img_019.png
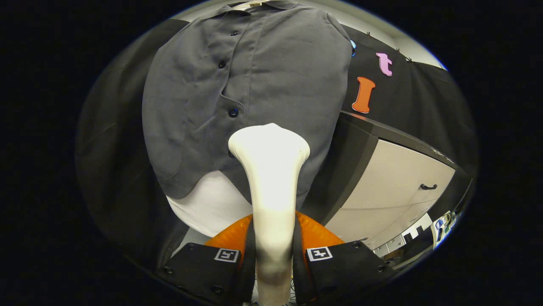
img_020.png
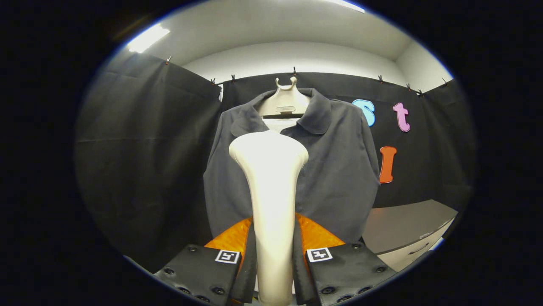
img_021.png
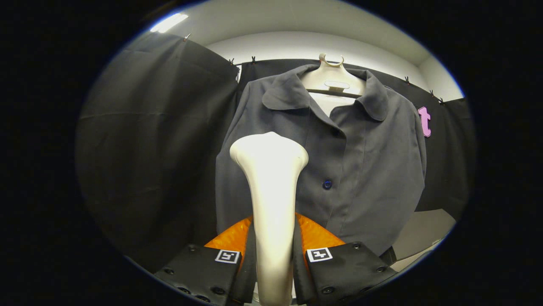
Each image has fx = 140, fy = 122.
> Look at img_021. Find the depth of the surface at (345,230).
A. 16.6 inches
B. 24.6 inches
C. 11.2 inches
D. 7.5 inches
D.
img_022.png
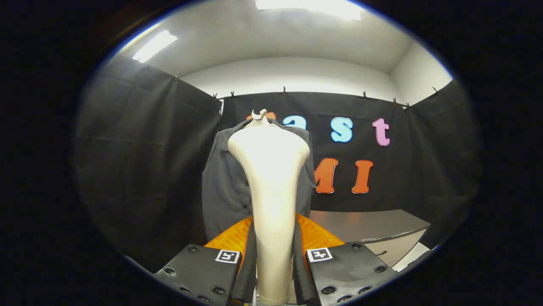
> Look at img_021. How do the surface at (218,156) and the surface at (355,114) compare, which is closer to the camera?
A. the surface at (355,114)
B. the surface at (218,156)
A.
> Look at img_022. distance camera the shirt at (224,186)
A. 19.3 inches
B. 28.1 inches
A.
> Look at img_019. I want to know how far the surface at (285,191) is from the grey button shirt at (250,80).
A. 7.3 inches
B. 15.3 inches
A.
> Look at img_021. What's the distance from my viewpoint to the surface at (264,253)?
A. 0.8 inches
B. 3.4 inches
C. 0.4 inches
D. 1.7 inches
B.
